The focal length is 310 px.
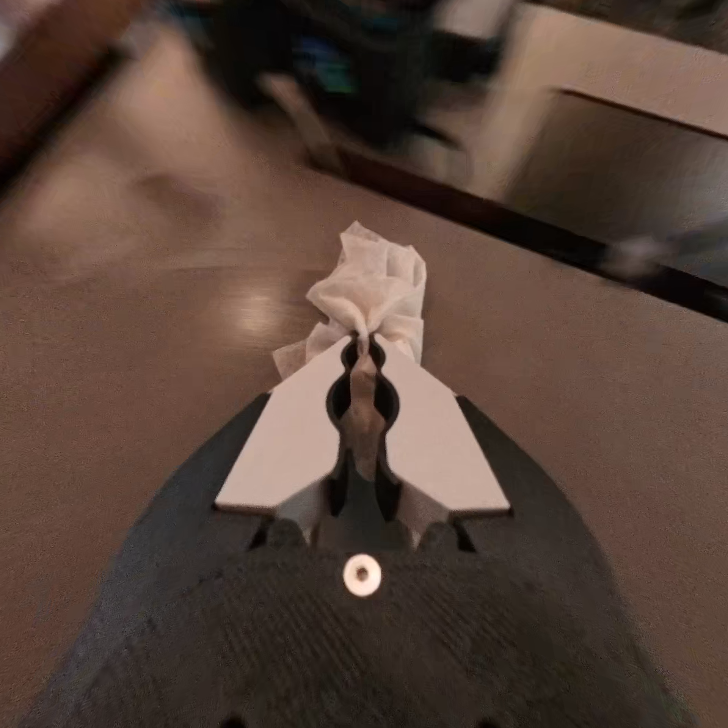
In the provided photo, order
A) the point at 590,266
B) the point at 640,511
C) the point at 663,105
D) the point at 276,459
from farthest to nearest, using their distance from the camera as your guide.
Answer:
the point at 663,105 → the point at 590,266 → the point at 640,511 → the point at 276,459

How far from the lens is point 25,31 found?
18.0cm

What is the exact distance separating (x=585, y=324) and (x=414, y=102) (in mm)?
151

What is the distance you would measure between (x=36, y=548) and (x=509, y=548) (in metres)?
0.203

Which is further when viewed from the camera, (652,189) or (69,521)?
(652,189)

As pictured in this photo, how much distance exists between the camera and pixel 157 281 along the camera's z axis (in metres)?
0.171

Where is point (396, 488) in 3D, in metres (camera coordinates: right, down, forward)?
(0.007, 0.029, 0.071)

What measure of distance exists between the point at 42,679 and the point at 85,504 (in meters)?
0.068

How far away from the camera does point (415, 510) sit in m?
0.069

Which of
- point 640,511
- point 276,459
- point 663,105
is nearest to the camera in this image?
point 276,459

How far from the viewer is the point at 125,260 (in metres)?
0.175

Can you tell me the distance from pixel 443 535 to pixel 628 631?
0.029m

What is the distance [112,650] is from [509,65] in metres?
0.309

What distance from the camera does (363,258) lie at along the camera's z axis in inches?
6.04

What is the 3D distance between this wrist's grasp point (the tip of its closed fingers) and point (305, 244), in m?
0.066

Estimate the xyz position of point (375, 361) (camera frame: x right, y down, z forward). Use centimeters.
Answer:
(0.5, -0.1, 12.3)

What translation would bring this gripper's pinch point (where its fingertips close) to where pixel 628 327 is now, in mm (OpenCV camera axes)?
(135, -4, 3)

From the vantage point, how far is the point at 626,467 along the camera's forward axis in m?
0.140

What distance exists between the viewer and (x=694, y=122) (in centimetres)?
18.2

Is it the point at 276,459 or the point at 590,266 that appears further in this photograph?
the point at 590,266

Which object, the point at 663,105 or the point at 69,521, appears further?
the point at 663,105

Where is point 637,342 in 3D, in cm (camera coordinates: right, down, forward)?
(13.8, -1.1, 15.4)

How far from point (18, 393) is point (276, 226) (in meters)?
0.161

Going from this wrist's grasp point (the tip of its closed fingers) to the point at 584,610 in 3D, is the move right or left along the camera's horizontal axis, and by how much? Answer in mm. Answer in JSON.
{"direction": "right", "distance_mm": 36}

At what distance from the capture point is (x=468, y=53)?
181mm

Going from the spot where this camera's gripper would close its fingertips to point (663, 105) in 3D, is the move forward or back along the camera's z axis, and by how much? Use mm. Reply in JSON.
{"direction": "forward", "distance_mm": 33}

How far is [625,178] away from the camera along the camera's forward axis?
0.575 ft
